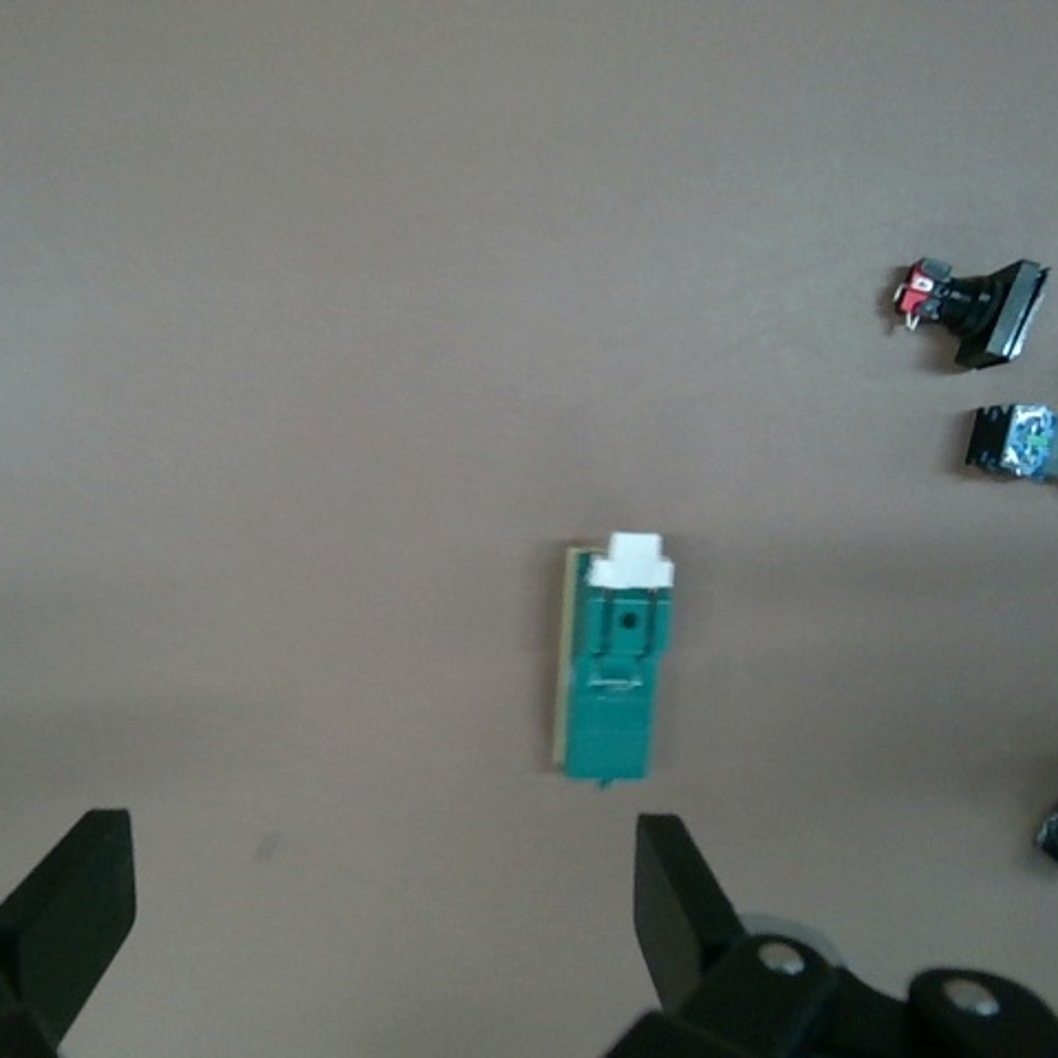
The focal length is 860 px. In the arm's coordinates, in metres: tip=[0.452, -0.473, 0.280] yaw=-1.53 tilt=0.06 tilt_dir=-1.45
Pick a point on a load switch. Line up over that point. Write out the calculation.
Load switch: at (620, 688)
Going straight down, the gripper lands at: (386, 610)
Error right in the image ~ 0.118 m
Error up in the image ~ -0.039 m
Image right, in the arm's axes = (cos(yaw), sin(yaw)) = (cos(-1.53), sin(-1.53)) = (0.041, -0.999)
Image up, in the arm's axes = (-sin(yaw), cos(yaw)) = (0.999, 0.041)
Move = error right * image right + error up * image up = 0.118 * (0.041, -0.999) + (-0.039) * (0.999, 0.041) = (-0.034, -0.119) m
Target = tip + move = (0.452, -0.473) + (-0.034, -0.119) = (0.418, -0.592) m
Length of the move = sqrt((-0.034)**2 + (-0.119)**2) = 0.124 m
Lined up before moving (within 0.02 m)? 0.124 >= 0.02, so no
